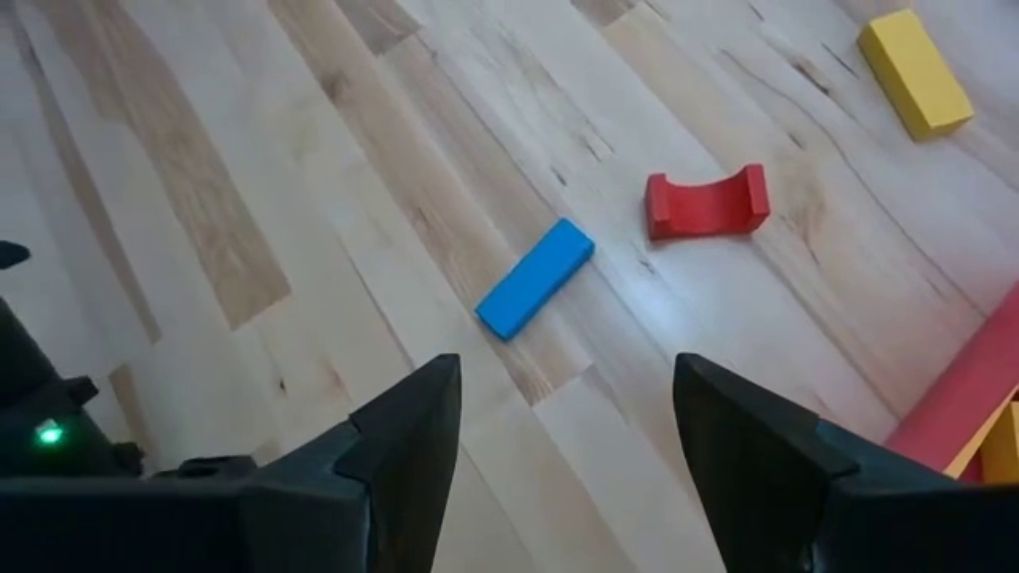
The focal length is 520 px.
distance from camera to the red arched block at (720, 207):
29.3 centimetres
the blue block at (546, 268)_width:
2.7 centimetres
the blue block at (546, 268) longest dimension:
7.7 centimetres
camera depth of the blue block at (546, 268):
29.6 centimetres
